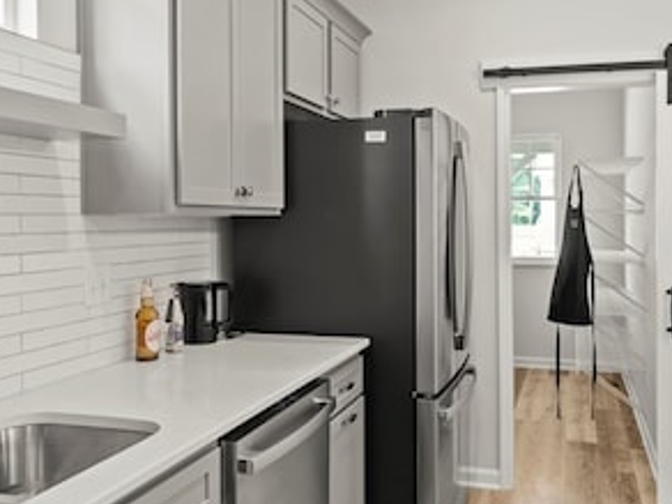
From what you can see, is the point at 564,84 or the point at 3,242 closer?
the point at 3,242

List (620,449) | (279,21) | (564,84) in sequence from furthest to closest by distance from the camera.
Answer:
(620,449)
(564,84)
(279,21)

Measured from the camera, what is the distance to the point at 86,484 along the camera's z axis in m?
1.32

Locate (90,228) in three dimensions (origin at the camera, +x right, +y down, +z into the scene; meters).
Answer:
(-0.76, -0.08, 2.30)

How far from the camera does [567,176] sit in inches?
242

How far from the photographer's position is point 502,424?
3.68 metres

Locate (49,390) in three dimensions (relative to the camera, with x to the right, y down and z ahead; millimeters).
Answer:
(-780, 375, 2066)

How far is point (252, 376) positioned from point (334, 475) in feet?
1.84

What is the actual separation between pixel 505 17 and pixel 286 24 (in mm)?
1367

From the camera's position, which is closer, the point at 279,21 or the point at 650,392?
the point at 279,21

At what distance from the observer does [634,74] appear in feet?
11.2

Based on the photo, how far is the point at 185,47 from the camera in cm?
218

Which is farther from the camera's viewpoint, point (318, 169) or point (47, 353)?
point (318, 169)

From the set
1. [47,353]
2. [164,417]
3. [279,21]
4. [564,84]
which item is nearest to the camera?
[164,417]

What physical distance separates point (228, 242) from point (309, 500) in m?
1.28

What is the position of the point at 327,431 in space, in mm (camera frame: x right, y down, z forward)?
(-18, 567, 2319)

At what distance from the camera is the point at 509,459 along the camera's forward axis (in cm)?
368

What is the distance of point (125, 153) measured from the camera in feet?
7.14

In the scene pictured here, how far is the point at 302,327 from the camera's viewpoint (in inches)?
113

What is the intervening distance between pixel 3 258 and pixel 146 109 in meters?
0.57

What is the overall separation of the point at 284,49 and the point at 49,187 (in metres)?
1.12

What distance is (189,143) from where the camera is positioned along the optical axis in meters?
2.21

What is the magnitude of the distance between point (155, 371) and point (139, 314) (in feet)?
0.81
